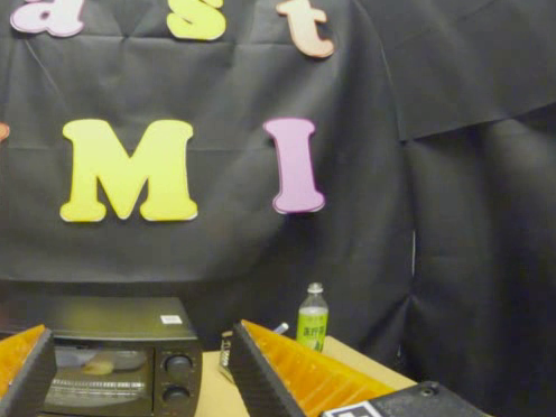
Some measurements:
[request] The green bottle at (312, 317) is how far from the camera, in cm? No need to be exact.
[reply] That's 67 centimetres.
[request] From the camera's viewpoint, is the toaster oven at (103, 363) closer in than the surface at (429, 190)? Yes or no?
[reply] Yes.
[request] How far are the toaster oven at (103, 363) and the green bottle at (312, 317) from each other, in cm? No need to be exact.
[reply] roughly 40 centimetres
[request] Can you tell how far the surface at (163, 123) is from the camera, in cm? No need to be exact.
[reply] Close to 91 centimetres.
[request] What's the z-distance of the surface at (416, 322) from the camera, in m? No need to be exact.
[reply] About 1.07 metres from the camera.
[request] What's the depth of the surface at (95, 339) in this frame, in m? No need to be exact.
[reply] Maybe 0.38 metres.
